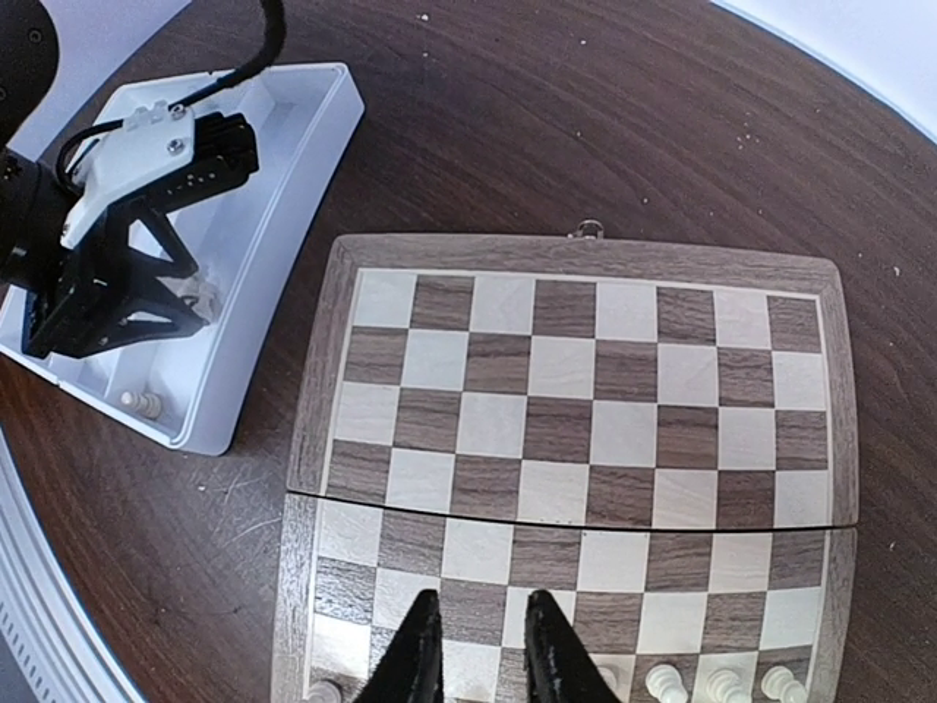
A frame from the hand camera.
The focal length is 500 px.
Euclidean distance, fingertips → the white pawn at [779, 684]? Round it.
It's 0.18 meters.
